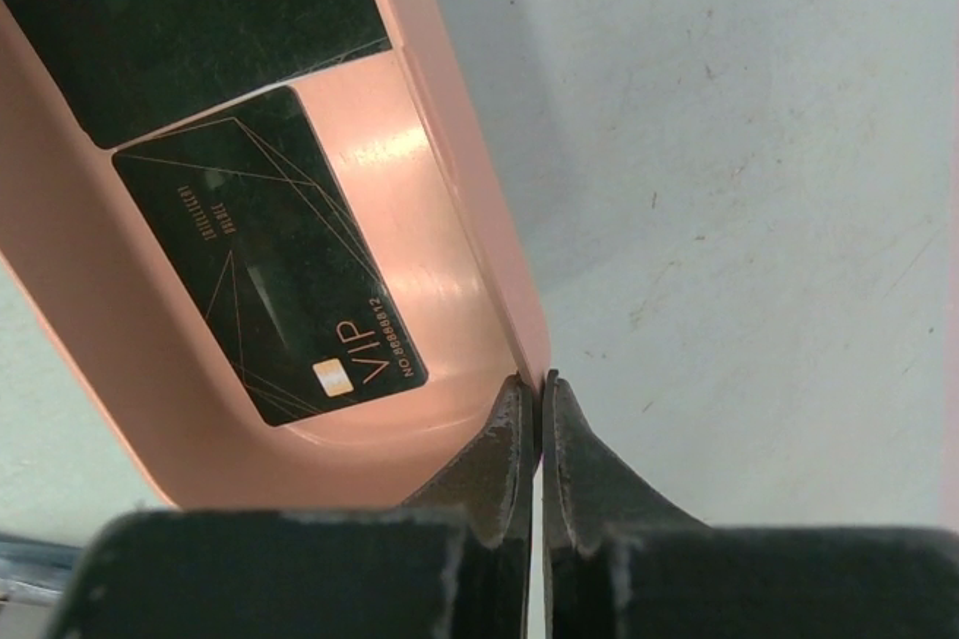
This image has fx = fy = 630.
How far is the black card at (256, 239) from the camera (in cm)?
16.2
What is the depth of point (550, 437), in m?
0.103
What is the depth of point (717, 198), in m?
0.312
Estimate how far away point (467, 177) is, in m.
0.134
